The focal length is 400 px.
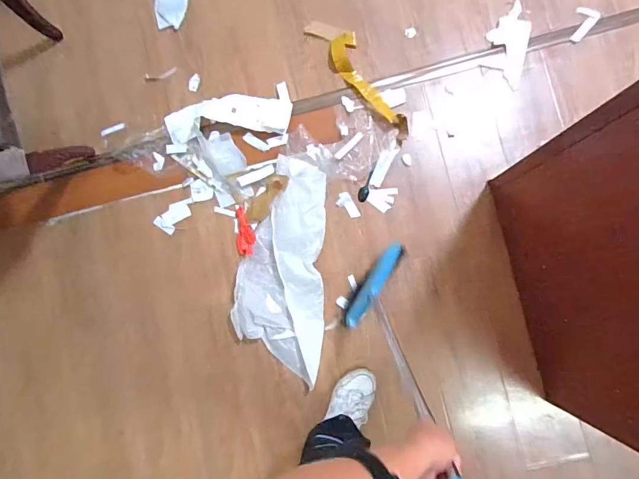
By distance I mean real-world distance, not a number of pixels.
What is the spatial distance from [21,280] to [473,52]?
54.13 inches

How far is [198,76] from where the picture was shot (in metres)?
1.178

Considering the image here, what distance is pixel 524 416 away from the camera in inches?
41.75

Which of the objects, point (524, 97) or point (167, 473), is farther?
point (524, 97)

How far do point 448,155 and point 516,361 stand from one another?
588mm

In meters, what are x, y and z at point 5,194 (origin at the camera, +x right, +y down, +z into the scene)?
(-0.812, -0.116, 1.025)

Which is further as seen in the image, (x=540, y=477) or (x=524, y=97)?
(x=524, y=97)

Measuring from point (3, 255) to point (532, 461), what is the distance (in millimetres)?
1468

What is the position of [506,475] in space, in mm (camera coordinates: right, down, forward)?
(465, 590, 997)

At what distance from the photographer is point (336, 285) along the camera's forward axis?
1.105 metres

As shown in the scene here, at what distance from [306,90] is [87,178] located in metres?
0.652

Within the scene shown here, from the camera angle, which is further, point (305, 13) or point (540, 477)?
point (305, 13)

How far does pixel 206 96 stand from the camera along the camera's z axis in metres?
1.172

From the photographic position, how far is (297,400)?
1.073m

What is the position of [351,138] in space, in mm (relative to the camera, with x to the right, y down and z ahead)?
(88, -277, 1133)

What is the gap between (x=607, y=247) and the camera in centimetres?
83.2

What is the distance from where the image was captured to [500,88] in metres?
1.150

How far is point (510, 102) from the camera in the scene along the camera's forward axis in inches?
45.17

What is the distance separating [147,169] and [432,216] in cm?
79.2

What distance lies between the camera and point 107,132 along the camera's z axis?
107.7 centimetres

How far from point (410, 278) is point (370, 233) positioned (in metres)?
0.163
